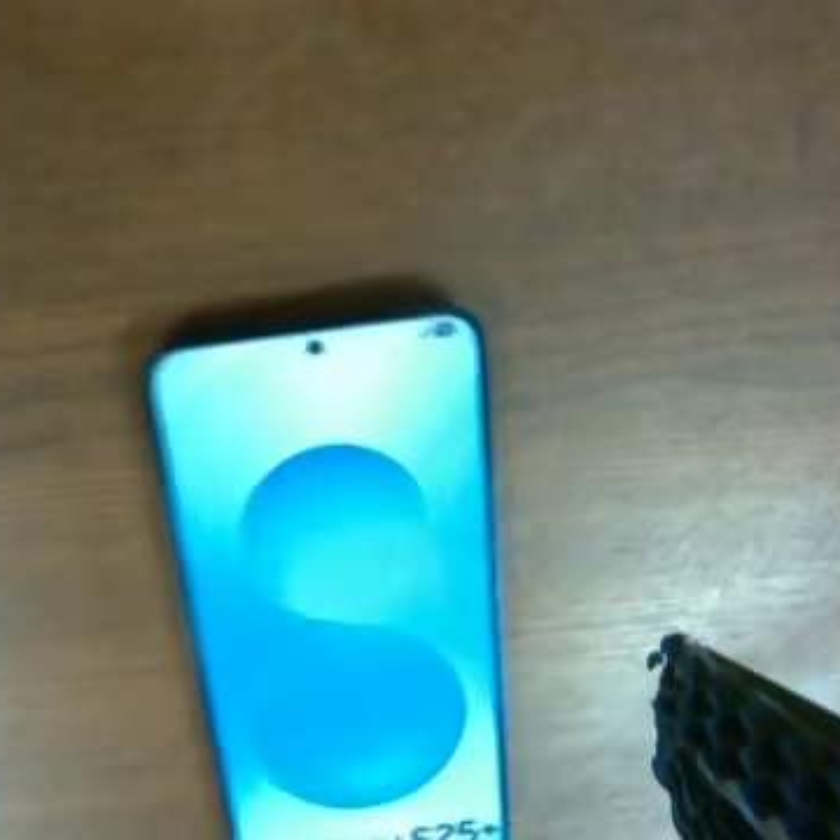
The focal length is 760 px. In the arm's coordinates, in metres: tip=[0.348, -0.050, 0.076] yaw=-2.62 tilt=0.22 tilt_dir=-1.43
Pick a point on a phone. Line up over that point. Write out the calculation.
Phone: pixel (323, 418)
Going straight down, the gripper lands at: (274, 478)
Error right in the image ~ 0.012 m
Error up in the image ~ 0.014 m
Image right, in the arm's axes = (cos(yaw), sin(yaw)) = (cos(-2.62), sin(-2.62)) = (-0.867, -0.498)
Image up, in the arm's axes = (-sin(yaw), cos(yaw)) = (0.498, -0.867)
Move = error right * image right + error up * image up = 0.012 * (-0.867, -0.498) + 0.014 * (0.498, -0.867) = (-0.003, -0.018) m
New position = tip + move = (0.348, -0.050) + (-0.003, -0.018) = (0.345, -0.068) m
Distance to move = sqrt((-0.003)**2 + (-0.018)**2) = 0.018 m
Already lined up (within 0.02 m)? 0.018 < 0.02, so yes
